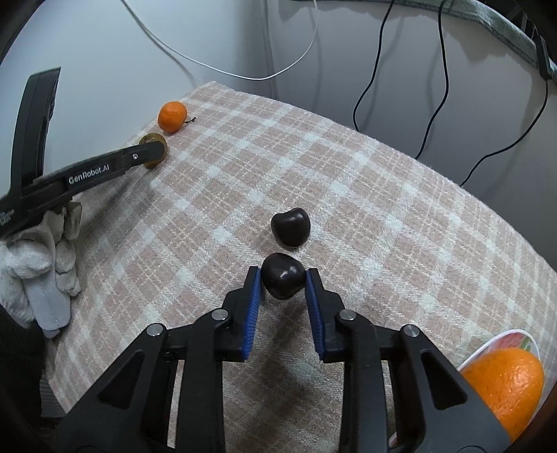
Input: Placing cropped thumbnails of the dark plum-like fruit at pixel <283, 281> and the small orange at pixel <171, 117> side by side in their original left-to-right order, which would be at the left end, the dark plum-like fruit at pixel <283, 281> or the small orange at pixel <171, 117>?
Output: the small orange
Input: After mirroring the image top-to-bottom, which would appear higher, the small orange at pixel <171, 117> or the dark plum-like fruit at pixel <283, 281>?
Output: the dark plum-like fruit
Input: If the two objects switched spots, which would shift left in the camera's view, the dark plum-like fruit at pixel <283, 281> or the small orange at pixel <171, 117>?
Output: the dark plum-like fruit
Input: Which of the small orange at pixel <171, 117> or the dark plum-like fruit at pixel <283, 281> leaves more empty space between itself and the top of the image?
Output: the dark plum-like fruit
